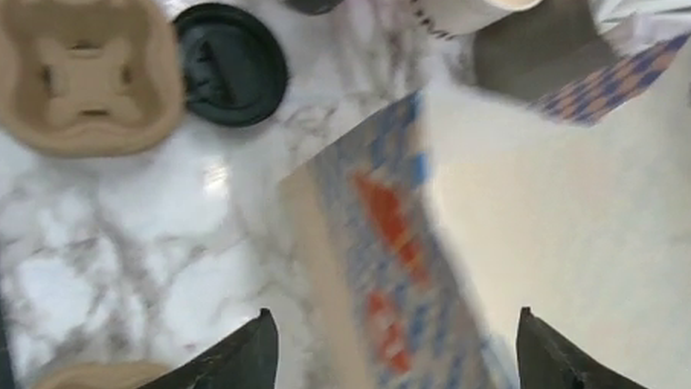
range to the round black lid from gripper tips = 36 cm
